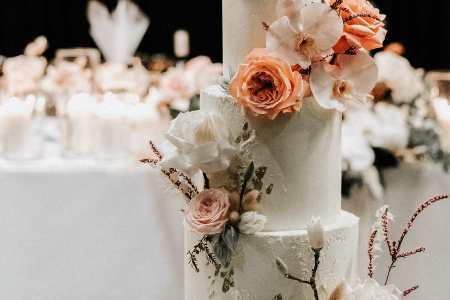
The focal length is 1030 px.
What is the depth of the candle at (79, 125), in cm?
301.4
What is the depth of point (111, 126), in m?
2.930
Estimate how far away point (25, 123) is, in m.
2.928
